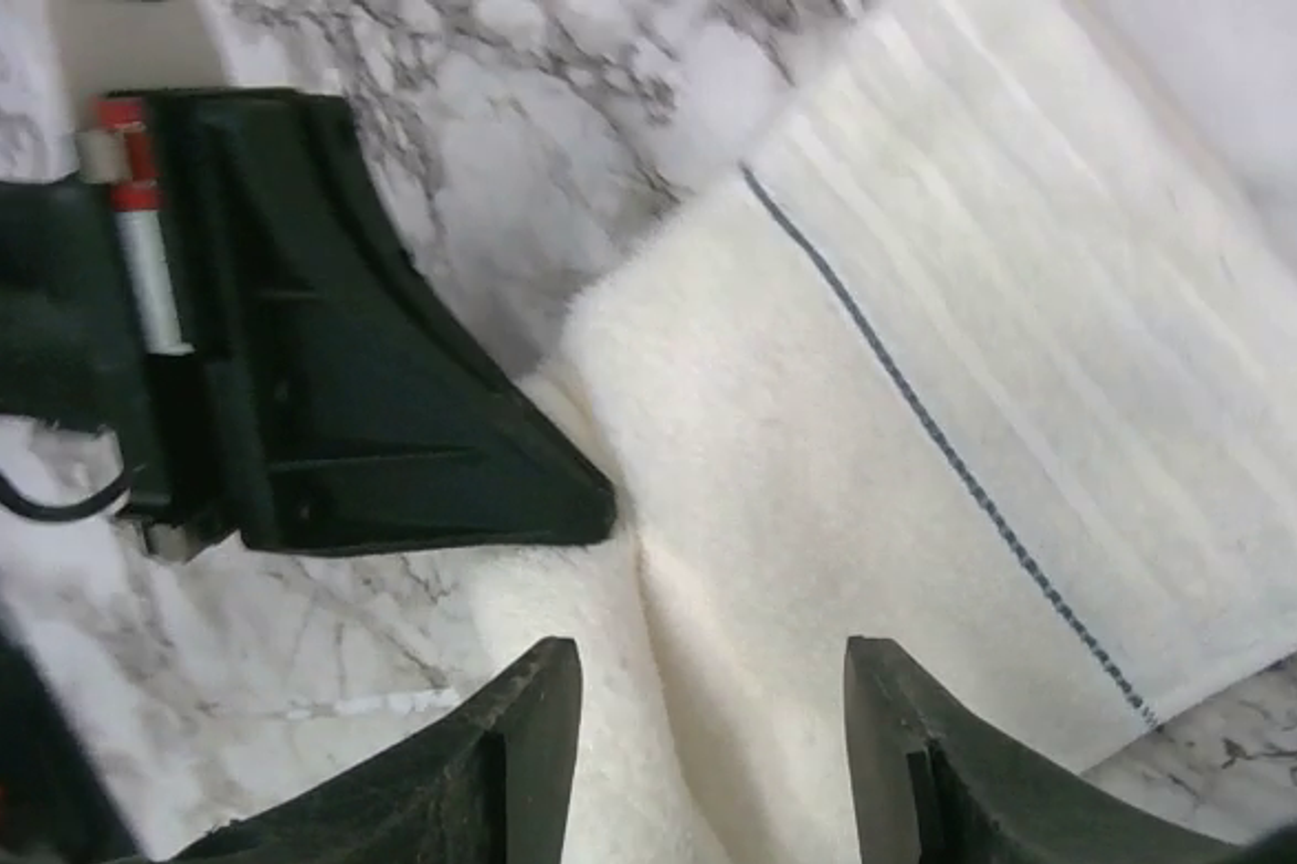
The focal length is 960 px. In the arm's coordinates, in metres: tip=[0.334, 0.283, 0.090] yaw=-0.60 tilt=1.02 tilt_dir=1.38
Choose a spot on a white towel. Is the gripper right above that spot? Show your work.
White towel: pixel (995, 420)
Going straight down, the gripper lands at: (918, 624)
Error right in the picture ≈ 0.019 m
Error up in the picture ≈ 0.045 m
Picture right, in the arm's axes = (cos(yaw), sin(yaw)) = (cos(-0.60), sin(-0.60)) = (0.825, -0.565)
Picture up, in the arm's axes = (-sin(yaw), cos(yaw)) = (0.565, 0.825)
Move = error right × picture right + error up × picture up = 0.019 × (0.825, -0.565) + 0.045 × (0.565, 0.825) = (0.041, 0.026) m
New position = tip + move = (0.334, 0.283) + (0.041, 0.026) = (0.375, 0.309) m
Distance to move = √(0.041² + 0.026²) = 0.049 m
Lined up (within 0.02 m)? 0.049 ≥ 0.02, so no
